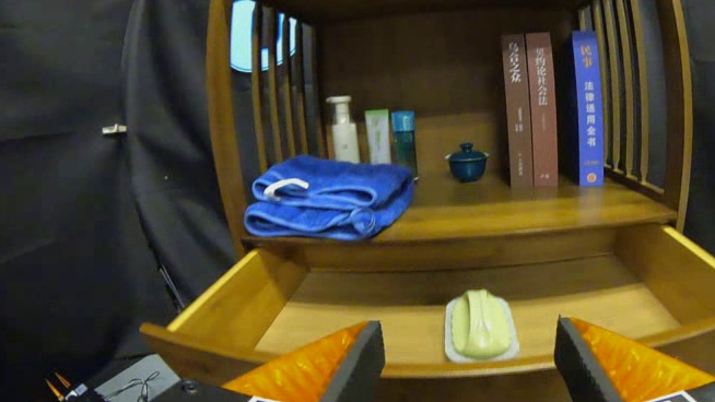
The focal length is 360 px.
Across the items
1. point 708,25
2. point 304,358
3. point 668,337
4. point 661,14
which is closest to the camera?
point 304,358

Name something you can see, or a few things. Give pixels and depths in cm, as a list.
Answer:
- soap (482, 322): 32.3 cm
- small lidded cup (466, 163): 56.5 cm
- countertop (528, 209): 40.3 cm
- folded blue towel (326, 199): 41.7 cm

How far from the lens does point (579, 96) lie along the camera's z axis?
419 millimetres

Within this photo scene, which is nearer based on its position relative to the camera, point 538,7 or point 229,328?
point 229,328

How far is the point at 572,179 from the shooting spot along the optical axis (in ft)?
1.61

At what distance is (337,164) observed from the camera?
0.52 m

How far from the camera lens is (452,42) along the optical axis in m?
0.61

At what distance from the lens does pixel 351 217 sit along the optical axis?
391 mm

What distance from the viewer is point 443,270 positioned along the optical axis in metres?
0.51

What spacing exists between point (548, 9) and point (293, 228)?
64.6cm

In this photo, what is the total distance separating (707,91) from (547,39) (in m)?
0.59

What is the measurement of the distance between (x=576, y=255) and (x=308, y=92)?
612 mm

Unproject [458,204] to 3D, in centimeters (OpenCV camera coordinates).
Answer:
(13.7, 0.6, 47.3)

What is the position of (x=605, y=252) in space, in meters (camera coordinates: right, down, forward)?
(0.360, 0.097, 0.434)

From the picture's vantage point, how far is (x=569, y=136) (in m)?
0.48

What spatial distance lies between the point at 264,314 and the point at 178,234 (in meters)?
1.07

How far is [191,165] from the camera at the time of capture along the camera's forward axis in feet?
3.94

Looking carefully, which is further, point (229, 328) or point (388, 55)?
point (388, 55)
